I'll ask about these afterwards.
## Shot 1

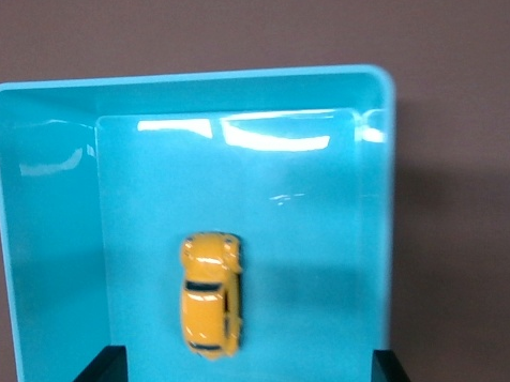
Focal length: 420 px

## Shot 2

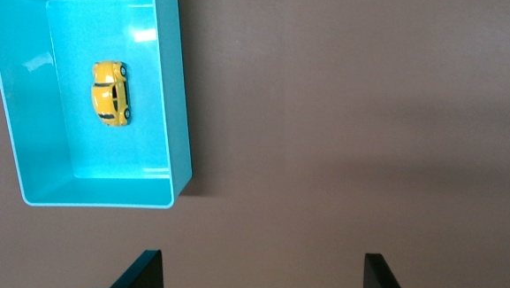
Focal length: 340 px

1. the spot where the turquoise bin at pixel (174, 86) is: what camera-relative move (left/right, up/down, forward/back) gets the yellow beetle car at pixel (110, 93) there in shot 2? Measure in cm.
11.2 centimetres right, 0.6 centimetres up, 3.0 centimetres back
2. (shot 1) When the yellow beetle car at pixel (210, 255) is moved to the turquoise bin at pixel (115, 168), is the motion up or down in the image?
up
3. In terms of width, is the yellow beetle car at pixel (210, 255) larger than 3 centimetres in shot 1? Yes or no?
yes
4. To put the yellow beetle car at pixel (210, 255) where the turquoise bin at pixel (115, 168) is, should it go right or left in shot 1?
left
